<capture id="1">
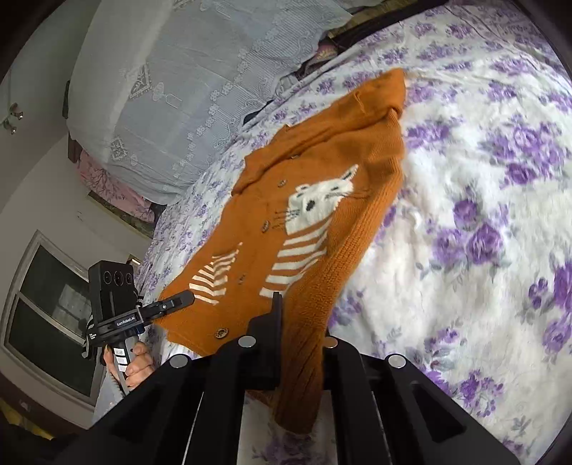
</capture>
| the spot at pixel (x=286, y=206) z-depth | 22.2cm |
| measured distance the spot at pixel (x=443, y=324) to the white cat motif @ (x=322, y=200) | 13.1cm |
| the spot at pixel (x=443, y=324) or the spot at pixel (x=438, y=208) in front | The spot at pixel (x=443, y=324) |
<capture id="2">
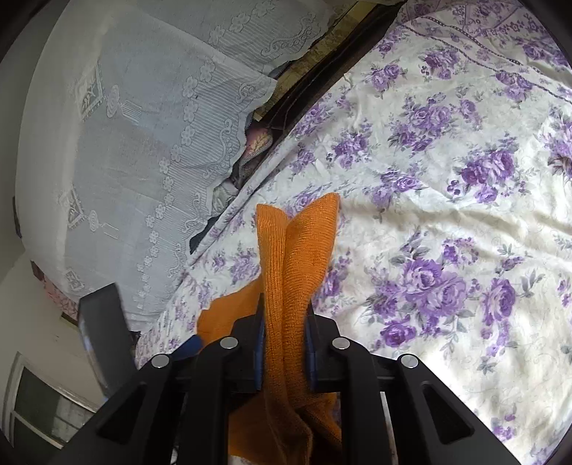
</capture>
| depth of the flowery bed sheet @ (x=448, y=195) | 11.6cm |
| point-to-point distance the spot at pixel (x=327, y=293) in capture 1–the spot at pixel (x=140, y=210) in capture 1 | 186.8cm |
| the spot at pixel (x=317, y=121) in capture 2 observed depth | 25.8cm |
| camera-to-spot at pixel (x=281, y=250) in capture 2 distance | 12.2cm |
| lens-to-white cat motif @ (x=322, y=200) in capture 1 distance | 17.9cm |
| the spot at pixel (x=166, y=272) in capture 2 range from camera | 76.7cm |
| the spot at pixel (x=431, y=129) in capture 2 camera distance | 15.4cm |
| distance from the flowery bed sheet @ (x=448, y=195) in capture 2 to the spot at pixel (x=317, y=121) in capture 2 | 19.3cm |
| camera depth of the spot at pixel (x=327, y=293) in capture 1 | 11.3cm |
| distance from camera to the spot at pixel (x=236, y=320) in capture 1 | 17.5cm |
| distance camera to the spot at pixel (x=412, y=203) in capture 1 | 12.2cm |
